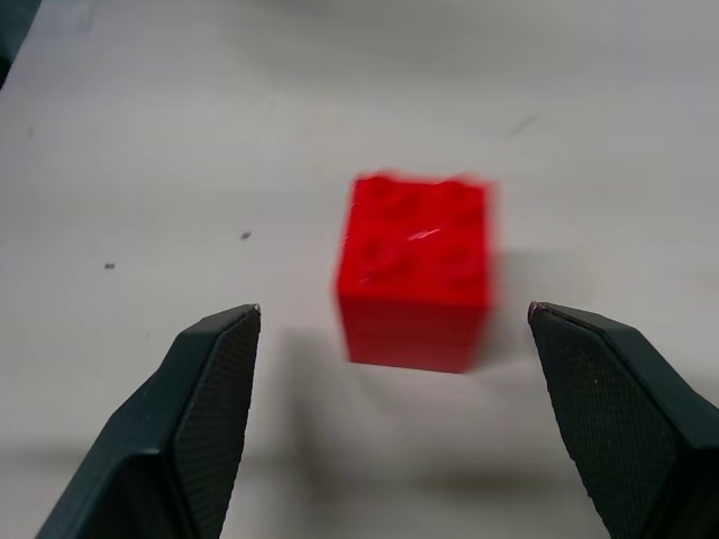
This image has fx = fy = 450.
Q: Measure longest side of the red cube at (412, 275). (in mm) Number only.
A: 42
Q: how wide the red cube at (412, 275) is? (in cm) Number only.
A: 2.7
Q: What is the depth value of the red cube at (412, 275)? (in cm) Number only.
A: 8.4
